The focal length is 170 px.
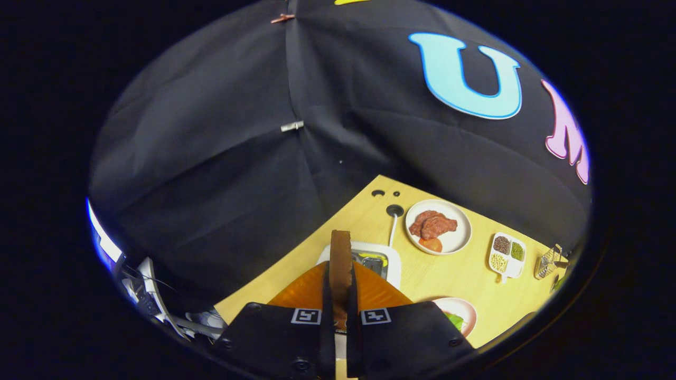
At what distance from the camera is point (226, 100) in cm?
41.4

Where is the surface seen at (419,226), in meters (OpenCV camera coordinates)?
(0.210, 0.091, 0.434)

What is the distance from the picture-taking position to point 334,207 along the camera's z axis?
961 millimetres

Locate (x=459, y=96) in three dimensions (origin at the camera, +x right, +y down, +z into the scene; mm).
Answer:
(310, -308, 302)

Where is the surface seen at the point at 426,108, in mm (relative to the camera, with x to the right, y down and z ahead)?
(250, -302, 410)

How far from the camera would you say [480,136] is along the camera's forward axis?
1.129 ft

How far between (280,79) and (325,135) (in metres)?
0.37

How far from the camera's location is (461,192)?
0.50 metres

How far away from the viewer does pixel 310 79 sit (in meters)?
0.55

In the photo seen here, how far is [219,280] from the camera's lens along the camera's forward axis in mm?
595

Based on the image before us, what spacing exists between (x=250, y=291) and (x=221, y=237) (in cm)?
42.4

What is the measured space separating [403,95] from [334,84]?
283mm

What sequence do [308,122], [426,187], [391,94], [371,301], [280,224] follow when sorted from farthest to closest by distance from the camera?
[280,224]
[308,122]
[426,187]
[391,94]
[371,301]

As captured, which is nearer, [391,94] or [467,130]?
[467,130]

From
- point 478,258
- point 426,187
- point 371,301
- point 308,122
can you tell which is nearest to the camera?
point 371,301

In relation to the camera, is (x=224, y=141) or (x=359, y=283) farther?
(x=224, y=141)

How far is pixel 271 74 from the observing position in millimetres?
479

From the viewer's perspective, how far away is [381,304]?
0.08 meters

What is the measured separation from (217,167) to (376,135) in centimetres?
61.8

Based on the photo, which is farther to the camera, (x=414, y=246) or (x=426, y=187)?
(x=426, y=187)

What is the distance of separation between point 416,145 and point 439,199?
0.741 ft

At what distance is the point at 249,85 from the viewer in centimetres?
44.6

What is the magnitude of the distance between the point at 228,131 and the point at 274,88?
0.28 metres
